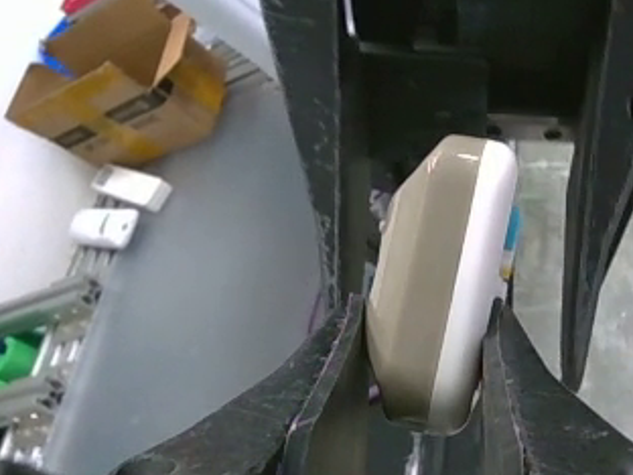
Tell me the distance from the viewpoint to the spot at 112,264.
37.0 inches
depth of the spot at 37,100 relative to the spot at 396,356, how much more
34.0 inches
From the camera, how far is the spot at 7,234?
45.0 inches
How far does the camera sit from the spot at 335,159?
8.4 inches
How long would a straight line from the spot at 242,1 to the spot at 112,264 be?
20.1 inches
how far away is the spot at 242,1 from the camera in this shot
19.5 inches
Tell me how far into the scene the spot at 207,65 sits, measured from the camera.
37.7 inches
